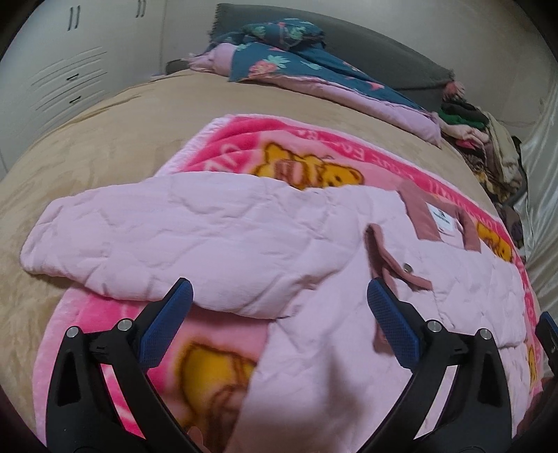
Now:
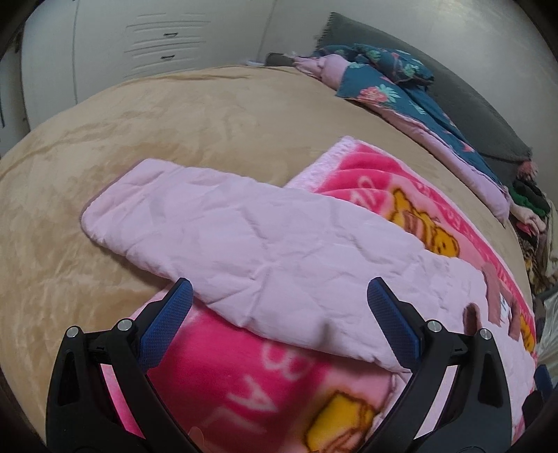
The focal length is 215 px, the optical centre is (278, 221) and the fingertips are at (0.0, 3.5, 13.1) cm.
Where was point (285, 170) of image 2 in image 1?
[152, 166]
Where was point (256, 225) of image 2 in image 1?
[107, 217]
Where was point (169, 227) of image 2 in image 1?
[59, 241]
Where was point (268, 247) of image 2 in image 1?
[116, 230]
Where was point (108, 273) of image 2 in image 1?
[41, 291]
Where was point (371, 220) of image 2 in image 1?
[209, 179]
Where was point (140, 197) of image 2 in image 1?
[49, 229]
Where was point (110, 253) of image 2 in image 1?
[39, 276]
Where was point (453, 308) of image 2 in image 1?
[341, 236]
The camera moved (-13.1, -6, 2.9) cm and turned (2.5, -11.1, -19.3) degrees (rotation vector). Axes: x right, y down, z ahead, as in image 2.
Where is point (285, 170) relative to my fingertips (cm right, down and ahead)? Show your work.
Match in image 1: (152, 166)
Lens distortion: too large to triangulate
Depth by eye ≈ 35.2 cm
Right of the camera ≈ 1.2 cm
Down from the camera ≈ -8.5 cm
Offset = (right, down, depth) - fingertips = (1.2, -8.5, 35.2) - (0.0, 3.5, 13.1) = (1.2, -12.0, 22.1) cm
Between the fingers? no
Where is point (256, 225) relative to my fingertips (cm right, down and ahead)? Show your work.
Match in image 1: (107, 217)
Lens distortion: too large to triangulate
Depth by eye ≈ 20.4 cm
Right of the camera = (x - centre x) * depth / focal length = (256 - 278) * 20.4 / 215 = -2.1 cm
Down from the camera = (y - centre y) * depth / focal length = (225 - 221) * 20.4 / 215 = 0.4 cm
Offset = (right, down, depth) - fingertips = (-2.1, 0.4, 20.4) - (0.0, 3.5, 13.1) = (-2.1, -3.1, 7.3) cm
Between the fingers? no
